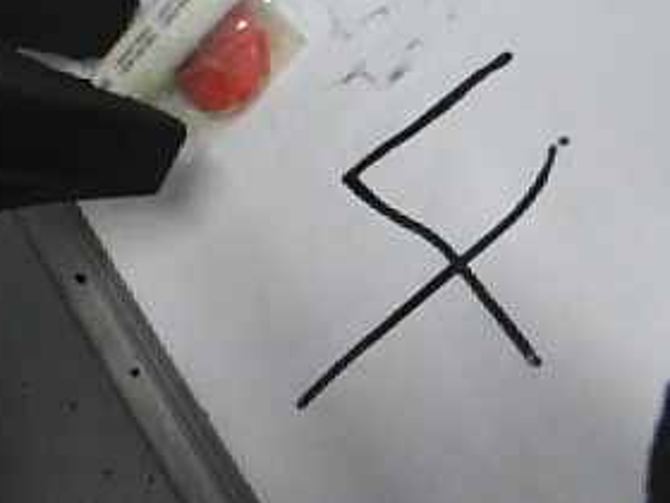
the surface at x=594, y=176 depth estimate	25 cm
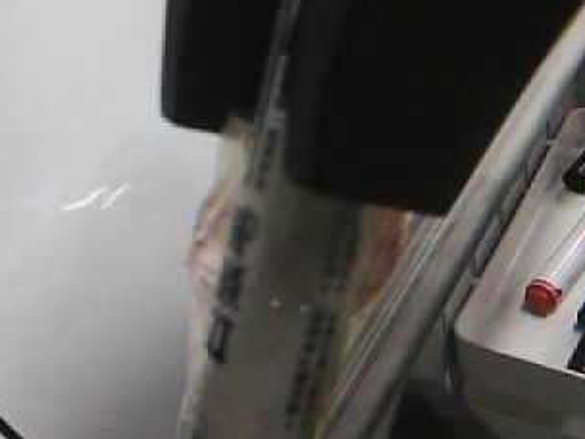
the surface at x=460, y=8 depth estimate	9 cm
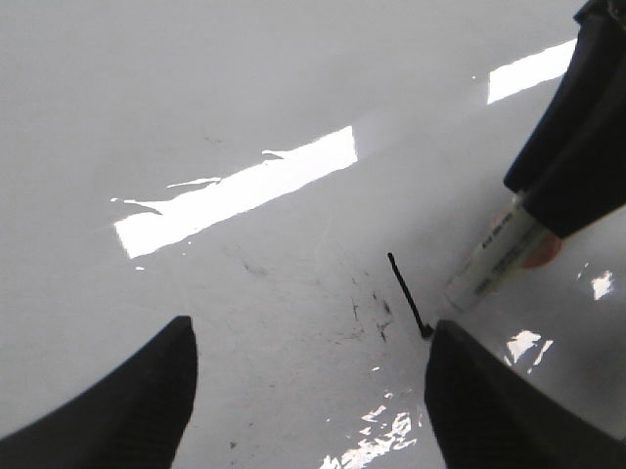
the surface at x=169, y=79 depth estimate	25 cm
